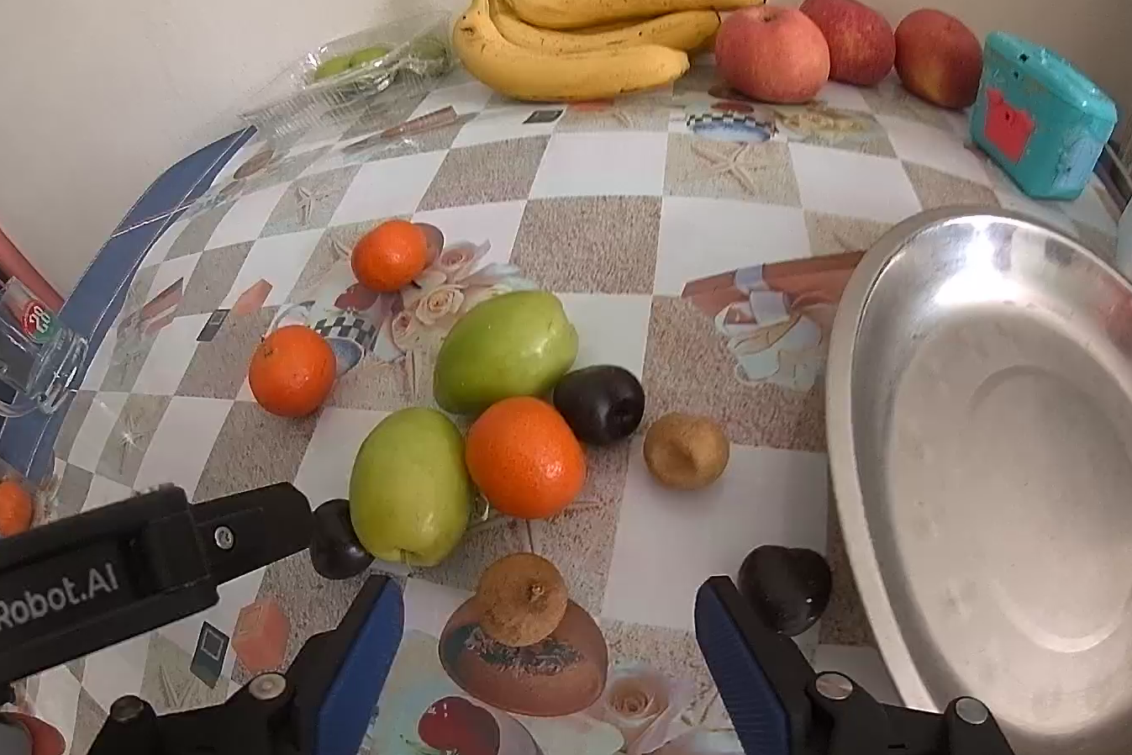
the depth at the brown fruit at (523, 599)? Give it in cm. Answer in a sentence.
In camera coordinates, the brown fruit at (523, 599) has a depth of 13.4 cm.

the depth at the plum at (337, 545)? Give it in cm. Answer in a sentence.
In camera coordinates, the plum at (337, 545) has a depth of 15.8 cm.

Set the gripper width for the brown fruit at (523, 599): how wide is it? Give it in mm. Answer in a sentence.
The true width of the brown fruit at (523, 599) is 25 mm.

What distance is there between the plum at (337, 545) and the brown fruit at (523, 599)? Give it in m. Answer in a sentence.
Measured point to point, the plum at (337, 545) and the brown fruit at (523, 599) are 0.068 m apart.

